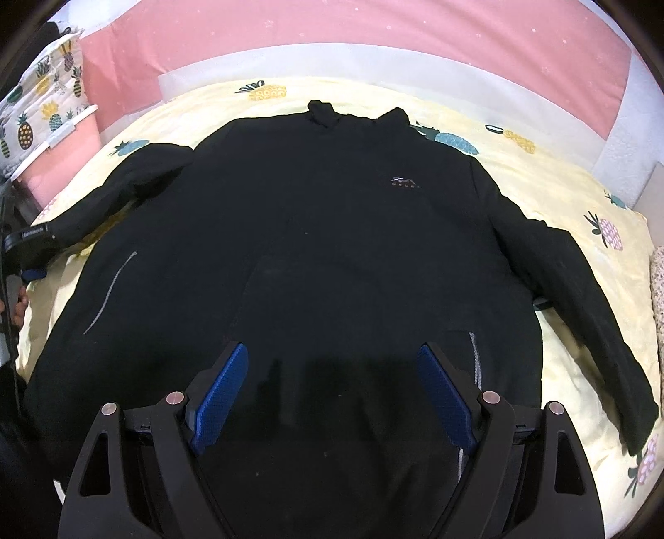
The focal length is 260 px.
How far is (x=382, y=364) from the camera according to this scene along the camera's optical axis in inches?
6.52

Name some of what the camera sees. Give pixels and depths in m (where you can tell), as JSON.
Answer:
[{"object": "large black jacket", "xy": [332, 257], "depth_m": 0.223}, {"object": "pineapple-print cushion", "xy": [37, 103]}, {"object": "patterned pillow", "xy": [655, 282]}, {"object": "pink wall", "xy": [373, 37]}, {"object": "yellow pineapple-print bed sheet", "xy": [572, 344]}]

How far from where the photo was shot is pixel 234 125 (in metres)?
0.378

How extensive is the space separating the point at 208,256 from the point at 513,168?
1.960ft

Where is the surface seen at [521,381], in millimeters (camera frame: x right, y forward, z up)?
(162, 157, -87)

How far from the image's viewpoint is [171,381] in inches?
5.88

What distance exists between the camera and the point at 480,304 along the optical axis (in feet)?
0.653

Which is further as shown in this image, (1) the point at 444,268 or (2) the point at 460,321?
(1) the point at 444,268

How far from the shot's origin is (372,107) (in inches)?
20.34

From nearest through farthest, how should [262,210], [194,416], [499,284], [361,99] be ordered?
[194,416] → [499,284] → [262,210] → [361,99]

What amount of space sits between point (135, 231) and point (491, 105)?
87.1cm

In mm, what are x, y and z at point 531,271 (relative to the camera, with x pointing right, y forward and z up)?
(221, 215, 8)

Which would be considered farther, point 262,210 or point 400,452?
point 262,210

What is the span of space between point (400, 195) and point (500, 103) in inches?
24.08

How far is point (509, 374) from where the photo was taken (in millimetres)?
160

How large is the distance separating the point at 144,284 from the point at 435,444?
0.912ft

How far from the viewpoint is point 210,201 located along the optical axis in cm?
26.6

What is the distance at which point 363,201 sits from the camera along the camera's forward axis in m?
0.273
